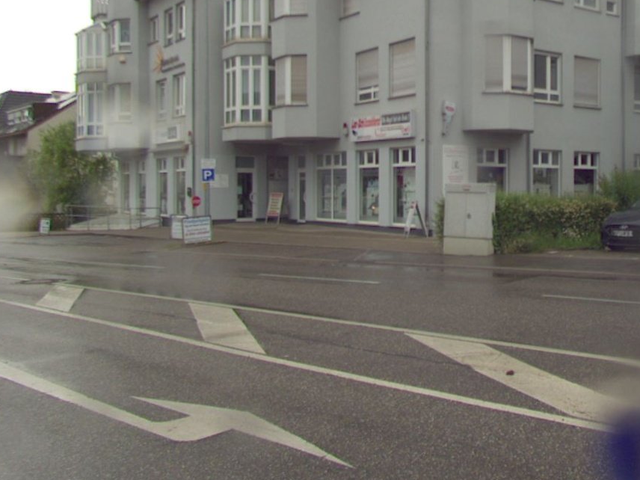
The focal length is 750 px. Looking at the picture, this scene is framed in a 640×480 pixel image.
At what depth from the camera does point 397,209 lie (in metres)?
23.9

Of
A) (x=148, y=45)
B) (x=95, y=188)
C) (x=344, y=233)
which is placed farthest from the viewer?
(x=95, y=188)

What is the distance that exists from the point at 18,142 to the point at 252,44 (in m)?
40.0

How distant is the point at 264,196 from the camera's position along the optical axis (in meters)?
30.6

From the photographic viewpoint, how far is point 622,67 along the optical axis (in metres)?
25.8

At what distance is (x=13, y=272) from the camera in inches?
672

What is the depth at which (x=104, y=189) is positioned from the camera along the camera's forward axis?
44444 mm

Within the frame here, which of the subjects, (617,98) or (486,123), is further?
(617,98)

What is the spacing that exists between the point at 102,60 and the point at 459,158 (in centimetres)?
2023

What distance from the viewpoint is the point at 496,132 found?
22.3m

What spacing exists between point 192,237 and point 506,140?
1002 centimetres

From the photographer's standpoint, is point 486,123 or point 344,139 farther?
point 344,139

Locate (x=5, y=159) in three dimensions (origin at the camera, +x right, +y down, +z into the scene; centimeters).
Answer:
(-2306, -593, 5892)

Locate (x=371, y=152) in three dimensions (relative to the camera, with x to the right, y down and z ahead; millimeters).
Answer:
(1729, -2815, 24669)

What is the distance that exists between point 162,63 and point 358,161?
11.5 meters

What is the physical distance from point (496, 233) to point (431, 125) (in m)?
6.42

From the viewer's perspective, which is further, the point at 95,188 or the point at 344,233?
the point at 95,188

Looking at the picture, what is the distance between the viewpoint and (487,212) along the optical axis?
15.8 metres

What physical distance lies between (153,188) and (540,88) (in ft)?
56.5

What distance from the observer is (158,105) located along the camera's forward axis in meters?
33.2

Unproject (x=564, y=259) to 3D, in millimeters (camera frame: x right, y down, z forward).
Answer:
(5051, 407, 14948)

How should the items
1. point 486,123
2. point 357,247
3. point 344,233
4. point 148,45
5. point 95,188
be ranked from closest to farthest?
point 357,247 < point 486,123 < point 344,233 < point 148,45 < point 95,188

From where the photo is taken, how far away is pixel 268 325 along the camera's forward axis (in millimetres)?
30680
